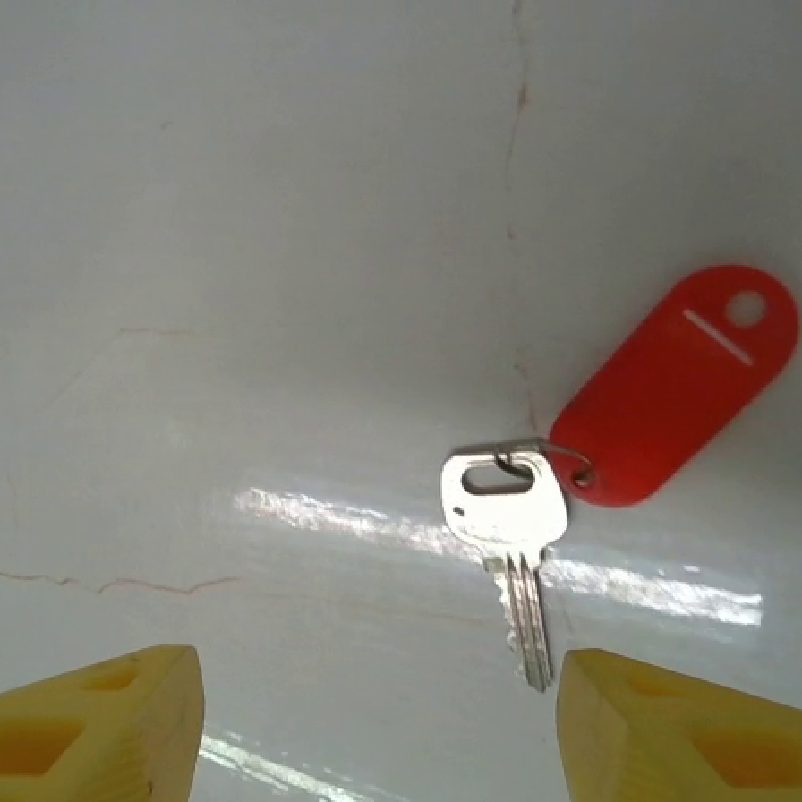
Would pushing the glossy red plastic tag seen at (679, 383) to the left, as seen from the camera, move it toward the key seen at (503, 520)?
A) yes B) no
Answer:
A
If a box is put right beside the key seen at (503, 520) on its right-hand side in the picture, is it horizontally closer to the glossy red plastic tag seen at (679, 383) than the key seen at (503, 520) is?
A) yes B) no
Answer:
A
Looking from the bottom of the picture upward, is the key seen at (503, 520) seen later than the glossy red plastic tag seen at (679, 383)?
A) no B) yes
Answer:
A
Would a line sliding down from the top of the photo reach the glossy red plastic tag seen at (679, 383) before the key seen at (503, 520)?
A) yes B) no
Answer:
A
